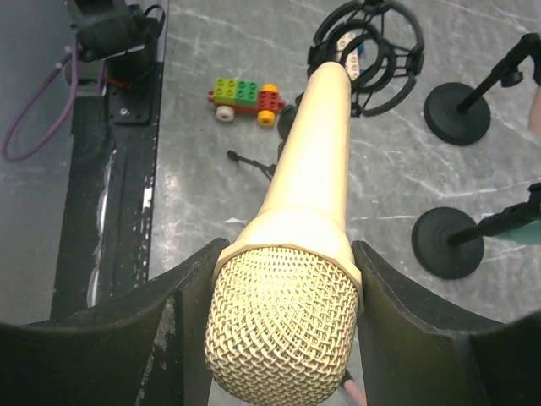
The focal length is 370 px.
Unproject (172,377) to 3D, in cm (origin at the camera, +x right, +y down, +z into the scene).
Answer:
(-2.2, 3.9, 8.4)

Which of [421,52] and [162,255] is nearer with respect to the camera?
[421,52]

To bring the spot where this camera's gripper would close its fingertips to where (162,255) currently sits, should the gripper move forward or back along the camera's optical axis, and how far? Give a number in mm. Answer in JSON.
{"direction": "forward", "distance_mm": 379}

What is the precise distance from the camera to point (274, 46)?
0.635 metres

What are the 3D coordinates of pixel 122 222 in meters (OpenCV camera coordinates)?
(-0.209, 0.027, 0.540)

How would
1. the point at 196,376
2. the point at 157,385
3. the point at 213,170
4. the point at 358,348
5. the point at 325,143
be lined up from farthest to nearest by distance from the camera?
the point at 213,170 → the point at 358,348 → the point at 325,143 → the point at 196,376 → the point at 157,385

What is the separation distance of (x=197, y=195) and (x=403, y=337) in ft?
1.659

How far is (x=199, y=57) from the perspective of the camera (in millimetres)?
626

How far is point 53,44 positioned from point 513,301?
2.704ft

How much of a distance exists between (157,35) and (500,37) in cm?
62.4

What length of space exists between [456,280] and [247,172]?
0.353m

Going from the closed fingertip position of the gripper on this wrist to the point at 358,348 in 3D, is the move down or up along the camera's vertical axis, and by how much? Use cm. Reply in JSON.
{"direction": "down", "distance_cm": 18.1}

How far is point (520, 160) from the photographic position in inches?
22.70

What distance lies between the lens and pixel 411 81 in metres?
0.282

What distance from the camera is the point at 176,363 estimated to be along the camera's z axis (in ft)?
0.285

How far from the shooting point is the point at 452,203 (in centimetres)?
55.4

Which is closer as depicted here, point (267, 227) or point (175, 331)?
point (175, 331)

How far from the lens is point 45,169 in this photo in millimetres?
560

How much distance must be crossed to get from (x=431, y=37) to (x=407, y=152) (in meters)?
0.245

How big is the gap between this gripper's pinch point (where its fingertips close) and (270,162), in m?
0.430

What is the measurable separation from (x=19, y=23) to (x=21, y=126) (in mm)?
191

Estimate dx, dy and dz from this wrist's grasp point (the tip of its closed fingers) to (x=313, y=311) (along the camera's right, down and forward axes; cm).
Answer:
(0.3, 1.1, -5.3)

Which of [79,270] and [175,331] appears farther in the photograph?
[79,270]

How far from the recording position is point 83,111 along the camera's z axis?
0.588 m

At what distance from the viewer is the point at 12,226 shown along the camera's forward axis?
53.5cm

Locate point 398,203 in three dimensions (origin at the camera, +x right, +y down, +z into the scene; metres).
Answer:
(0.199, 0.001, 0.553)

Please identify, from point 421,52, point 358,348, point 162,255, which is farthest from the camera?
point 162,255
